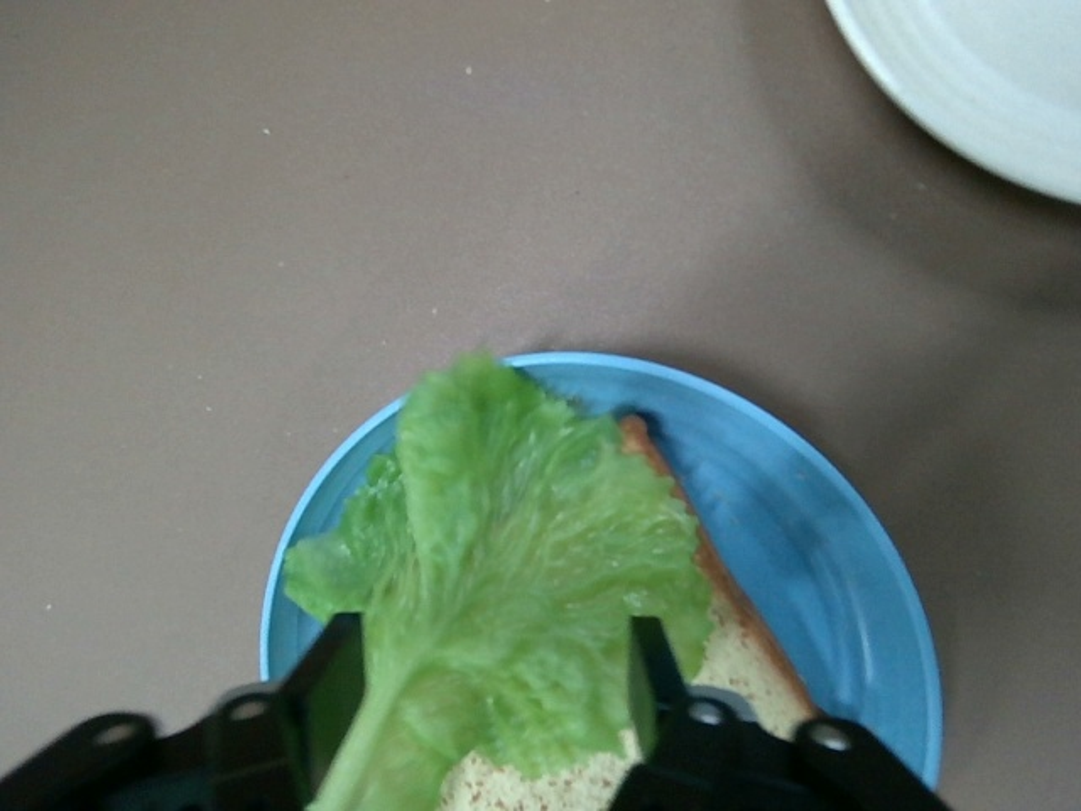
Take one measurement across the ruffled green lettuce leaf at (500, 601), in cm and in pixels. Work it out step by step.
Physical size ≈ 11.9 cm
Edge pixels: (475, 355), (517, 767)
Size in the image = √((517 − 475)² + (767 − 355)²) = 414 px
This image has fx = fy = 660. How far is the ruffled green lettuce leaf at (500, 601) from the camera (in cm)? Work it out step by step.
Depth = focal length × physical size / size in the image = 660 × 11.9 / 414 = 19.0 cm
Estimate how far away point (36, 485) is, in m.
0.262
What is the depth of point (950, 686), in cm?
19.3
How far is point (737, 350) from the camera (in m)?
0.199
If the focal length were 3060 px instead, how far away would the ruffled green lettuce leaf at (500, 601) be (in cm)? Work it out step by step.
Depth = focal length × physical size / size in the image = 3060 × 11.9 / 414 = 88.0 cm
